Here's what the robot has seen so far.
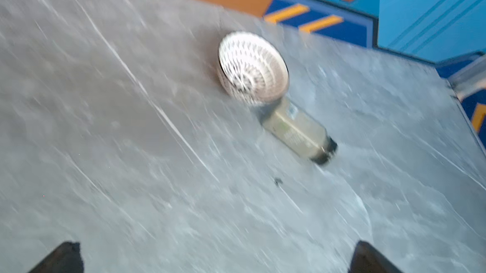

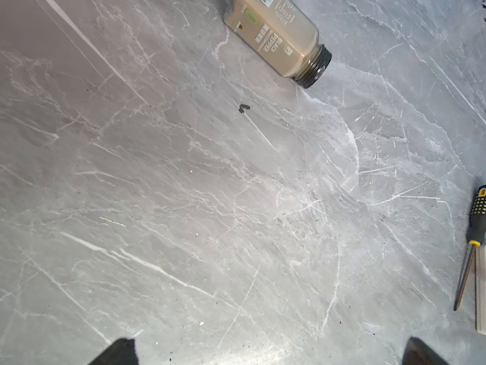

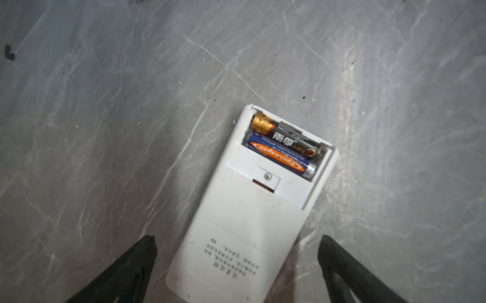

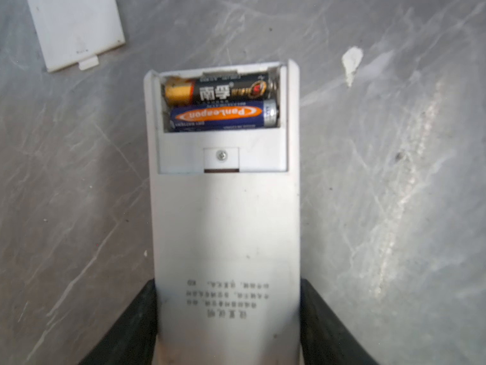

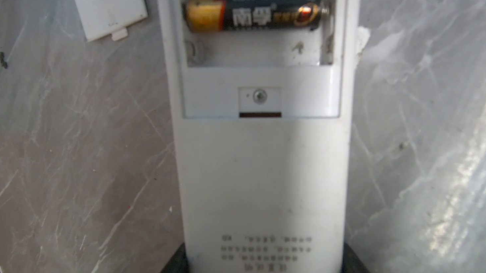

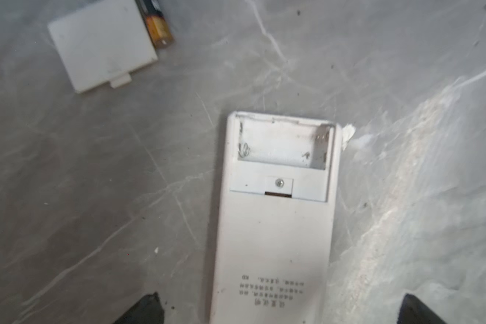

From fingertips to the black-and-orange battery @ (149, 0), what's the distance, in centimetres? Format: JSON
{"estimate_cm": 15.6}
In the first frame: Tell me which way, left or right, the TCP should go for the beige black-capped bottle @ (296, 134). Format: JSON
{"estimate": "right"}
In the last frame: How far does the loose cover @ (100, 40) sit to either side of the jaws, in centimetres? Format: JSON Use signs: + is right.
{"right_cm": -9.7}
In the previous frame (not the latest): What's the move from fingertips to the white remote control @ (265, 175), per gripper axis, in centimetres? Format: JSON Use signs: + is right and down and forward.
{"right_cm": 0.1, "down_cm": -4.1, "forward_cm": -0.1}
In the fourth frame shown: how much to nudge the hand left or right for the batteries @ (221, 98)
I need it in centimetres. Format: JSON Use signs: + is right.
{"right_cm": -0.2}
